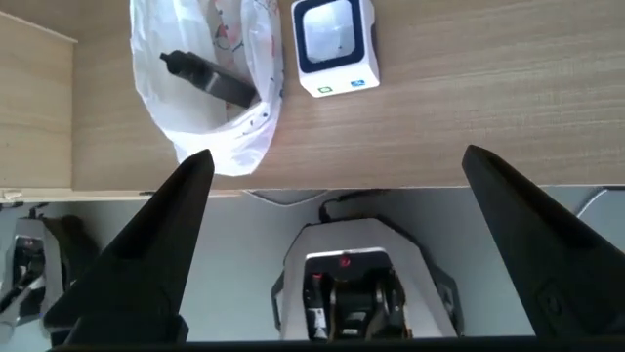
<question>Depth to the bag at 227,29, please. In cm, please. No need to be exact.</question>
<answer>I'd say 51 cm.</answer>
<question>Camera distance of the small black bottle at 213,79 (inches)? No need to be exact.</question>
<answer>Maybe 17 in.</answer>
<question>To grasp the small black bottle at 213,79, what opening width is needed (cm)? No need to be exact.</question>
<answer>Around 4 cm across.</answer>
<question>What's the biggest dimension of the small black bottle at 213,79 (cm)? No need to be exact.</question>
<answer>I'd guess 14 cm.</answer>
